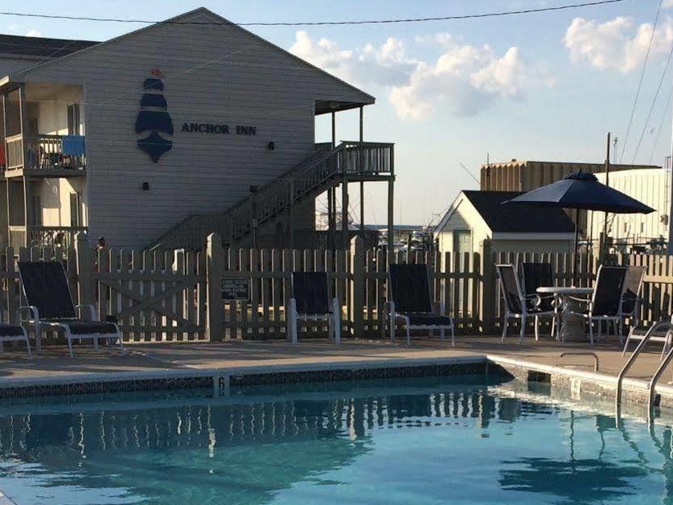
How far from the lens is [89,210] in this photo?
29214 mm

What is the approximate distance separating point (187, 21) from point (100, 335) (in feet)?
55.9

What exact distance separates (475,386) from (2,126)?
25.3 meters

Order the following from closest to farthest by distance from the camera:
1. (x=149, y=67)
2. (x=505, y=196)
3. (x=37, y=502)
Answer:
(x=37, y=502) < (x=149, y=67) < (x=505, y=196)

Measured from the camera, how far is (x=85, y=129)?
1141 inches

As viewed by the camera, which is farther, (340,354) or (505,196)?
(505,196)

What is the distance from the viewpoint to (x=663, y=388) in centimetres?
1072

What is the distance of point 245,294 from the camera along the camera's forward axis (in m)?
15.6

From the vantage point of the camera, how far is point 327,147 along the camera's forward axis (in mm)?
30111

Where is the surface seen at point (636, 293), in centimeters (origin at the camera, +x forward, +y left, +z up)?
(1590, -396, -53)

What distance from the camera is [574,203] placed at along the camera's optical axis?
618 inches

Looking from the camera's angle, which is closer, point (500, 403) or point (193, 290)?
point (500, 403)

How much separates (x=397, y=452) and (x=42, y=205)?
25659mm

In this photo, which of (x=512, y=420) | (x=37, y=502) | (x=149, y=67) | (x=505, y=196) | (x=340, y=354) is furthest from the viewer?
(x=505, y=196)

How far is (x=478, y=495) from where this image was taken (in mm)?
7706

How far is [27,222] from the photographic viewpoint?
31.0 m

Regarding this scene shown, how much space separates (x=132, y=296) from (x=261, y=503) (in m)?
7.91

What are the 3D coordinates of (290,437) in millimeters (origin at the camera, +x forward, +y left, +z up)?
(10105, 378, -1524)

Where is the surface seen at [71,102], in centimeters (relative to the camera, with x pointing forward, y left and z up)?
(3070, 623, 350)

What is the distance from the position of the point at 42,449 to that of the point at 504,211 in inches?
1397

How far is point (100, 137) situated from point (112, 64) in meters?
1.67

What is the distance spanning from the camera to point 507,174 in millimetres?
52496

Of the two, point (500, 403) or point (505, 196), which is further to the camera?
point (505, 196)
